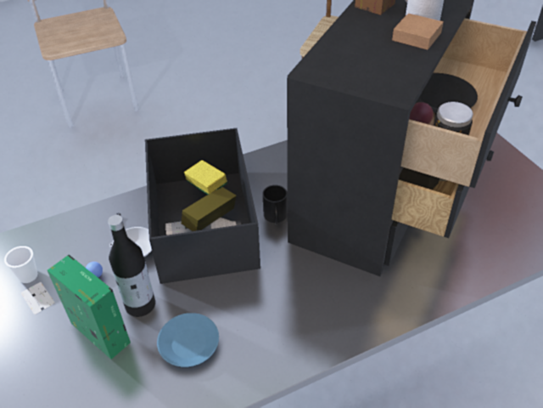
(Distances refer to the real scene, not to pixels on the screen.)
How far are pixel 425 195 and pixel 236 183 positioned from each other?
25.30 inches

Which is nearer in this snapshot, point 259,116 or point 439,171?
point 439,171

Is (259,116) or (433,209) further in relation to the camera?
(259,116)

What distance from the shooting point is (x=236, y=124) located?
3.366m

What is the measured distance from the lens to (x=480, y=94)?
1.469 meters

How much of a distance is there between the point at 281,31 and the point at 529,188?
2691mm

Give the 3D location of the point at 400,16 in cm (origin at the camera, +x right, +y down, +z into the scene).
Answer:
(30.7, -44.5, 142.2)

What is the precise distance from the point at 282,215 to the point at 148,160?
0.398 meters

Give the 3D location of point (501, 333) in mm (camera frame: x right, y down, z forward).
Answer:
(909, 513, 2370)

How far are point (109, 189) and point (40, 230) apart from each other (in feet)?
4.490

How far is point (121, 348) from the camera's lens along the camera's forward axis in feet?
4.540

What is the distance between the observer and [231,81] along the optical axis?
3.675 metres

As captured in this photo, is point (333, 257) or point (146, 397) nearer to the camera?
point (146, 397)

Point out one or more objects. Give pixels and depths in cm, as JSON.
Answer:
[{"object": "block", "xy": [208, 209], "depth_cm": 153.9}, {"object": "card", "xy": [37, 297], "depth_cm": 149.9}]

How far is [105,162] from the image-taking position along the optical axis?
10.357 feet

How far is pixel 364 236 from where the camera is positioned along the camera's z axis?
4.767ft

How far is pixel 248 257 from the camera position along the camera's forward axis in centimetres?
150.9

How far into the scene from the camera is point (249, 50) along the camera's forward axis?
392.3 centimetres
